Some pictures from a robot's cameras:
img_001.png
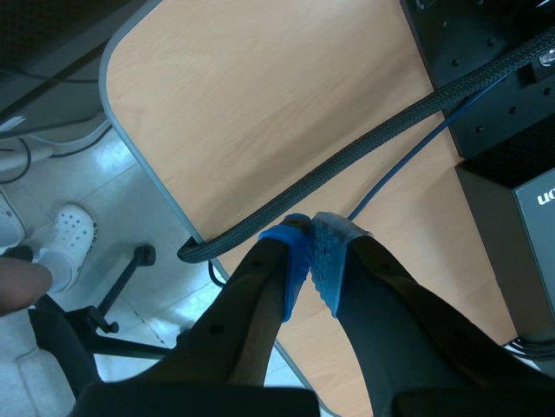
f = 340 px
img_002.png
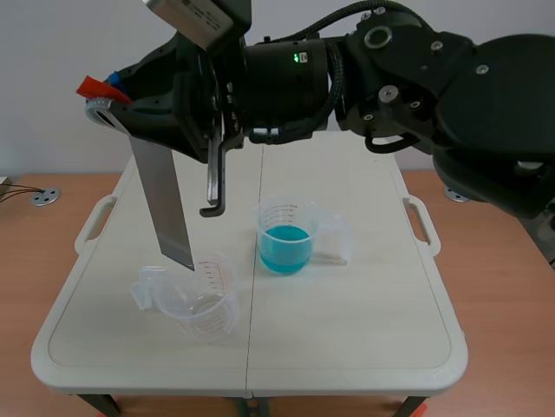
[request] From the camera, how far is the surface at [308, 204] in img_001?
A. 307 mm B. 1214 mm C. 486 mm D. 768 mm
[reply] A.
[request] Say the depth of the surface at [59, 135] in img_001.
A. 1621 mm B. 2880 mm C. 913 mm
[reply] C.
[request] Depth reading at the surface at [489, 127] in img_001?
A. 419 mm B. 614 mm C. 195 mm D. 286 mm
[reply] D.
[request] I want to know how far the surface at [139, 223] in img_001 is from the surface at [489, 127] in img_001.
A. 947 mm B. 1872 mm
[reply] A.
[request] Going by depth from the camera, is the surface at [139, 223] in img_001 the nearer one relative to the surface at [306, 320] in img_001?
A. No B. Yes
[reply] A.
